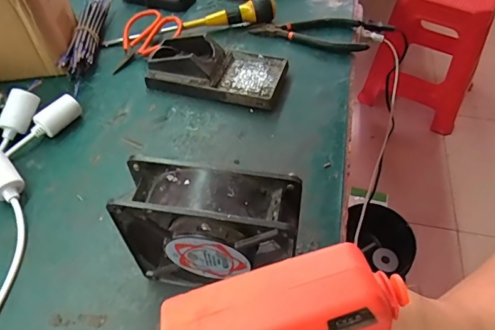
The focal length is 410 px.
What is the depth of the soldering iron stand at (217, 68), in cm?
48.9
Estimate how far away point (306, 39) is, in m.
0.549
